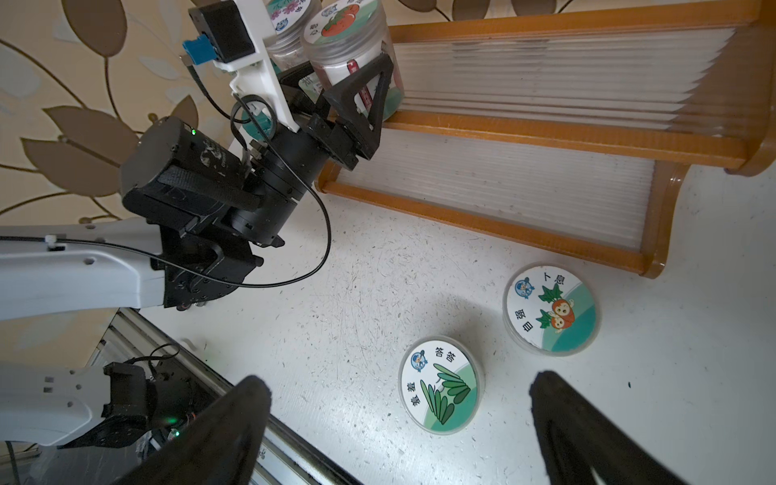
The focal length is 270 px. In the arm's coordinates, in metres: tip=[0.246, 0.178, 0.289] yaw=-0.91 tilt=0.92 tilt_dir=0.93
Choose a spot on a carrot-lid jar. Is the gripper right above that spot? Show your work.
Carrot-lid jar: pixel (551, 309)
Going straight down, the gripper lands at: (462, 374)
Offset right in the image ~ 0.087 m
Offset up in the image ~ 0.054 m
Image right, in the arm's axes = (cos(yaw), sin(yaw)) = (cos(-0.91), sin(-0.91)) = (0.614, -0.790)
Image up, in the arm's axes = (-sin(yaw), cos(yaw)) = (0.790, 0.614)
Move = offset right * image right + offset up * image up = 0.087 * (0.614, -0.790) + 0.054 * (0.790, 0.614) = (0.096, -0.036) m
New position = tip + move = (0.246, 0.178) + (0.096, -0.036) = (0.342, 0.142) m
Distance to move = sqrt(0.096**2 + (-0.036)**2) = 0.103 m
Lined up (within 0.02 m)? 0.103 >= 0.02, so no
